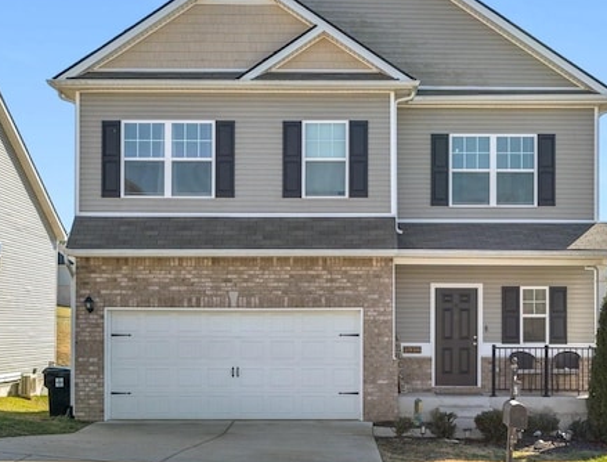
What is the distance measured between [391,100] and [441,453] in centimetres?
663

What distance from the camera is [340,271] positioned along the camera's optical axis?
17.7m

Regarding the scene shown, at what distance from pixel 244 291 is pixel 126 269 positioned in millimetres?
2182

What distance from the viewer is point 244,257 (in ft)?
58.2

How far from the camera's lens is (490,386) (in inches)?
750

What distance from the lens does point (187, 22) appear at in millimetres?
18473

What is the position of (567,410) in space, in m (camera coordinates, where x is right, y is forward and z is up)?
(4.89, 17.73, -3.32)

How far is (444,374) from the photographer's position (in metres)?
19.4

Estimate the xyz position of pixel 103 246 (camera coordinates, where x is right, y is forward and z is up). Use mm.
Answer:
(-3603, 17614, -282)

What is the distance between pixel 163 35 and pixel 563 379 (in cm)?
1032

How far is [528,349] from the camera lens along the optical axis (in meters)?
19.1

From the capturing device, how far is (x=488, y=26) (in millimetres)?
20160

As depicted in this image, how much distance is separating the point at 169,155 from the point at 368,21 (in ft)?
17.9

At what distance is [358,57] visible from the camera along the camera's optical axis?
18015 millimetres

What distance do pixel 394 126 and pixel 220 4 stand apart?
4.08m

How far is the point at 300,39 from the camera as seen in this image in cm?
1791

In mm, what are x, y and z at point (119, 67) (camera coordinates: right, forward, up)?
(-3464, 18347, 3094)

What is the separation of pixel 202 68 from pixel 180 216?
112 inches
